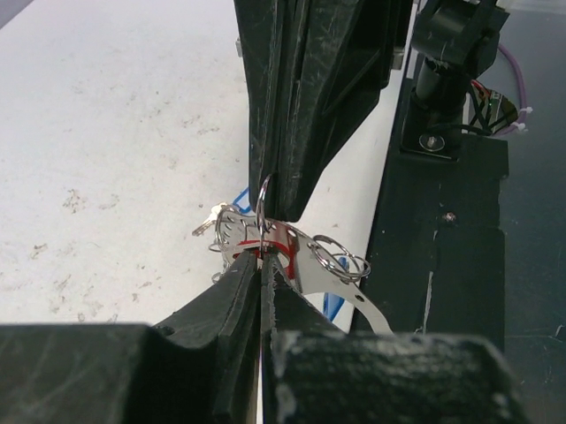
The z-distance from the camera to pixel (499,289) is 37.8 cm.
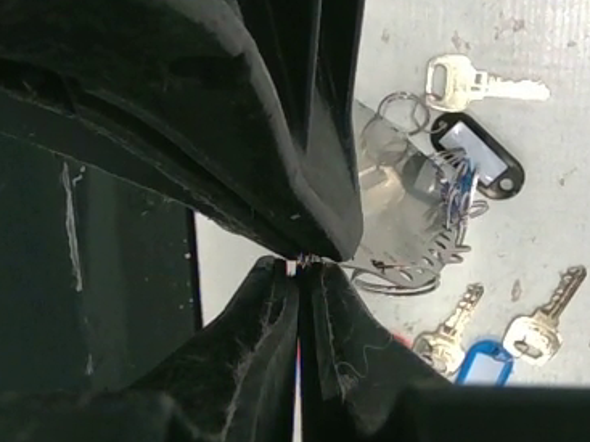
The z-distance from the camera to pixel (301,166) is 10.6 cm.
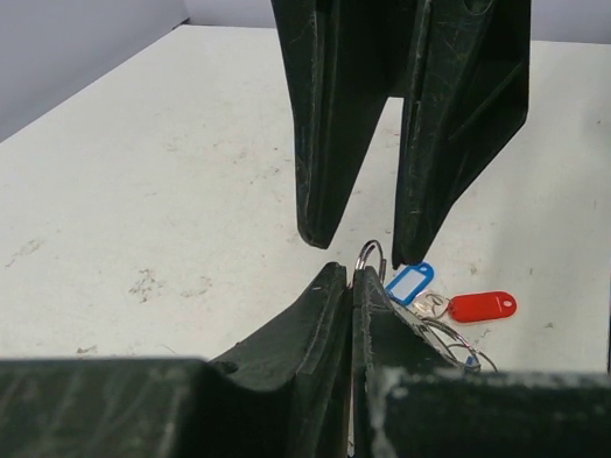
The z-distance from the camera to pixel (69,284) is 45.0 cm.
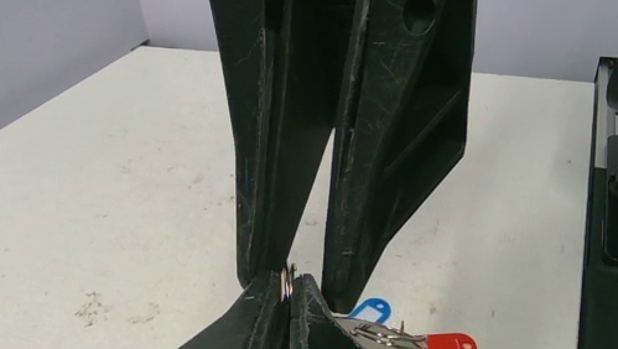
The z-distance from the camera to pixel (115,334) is 39.1 cm.
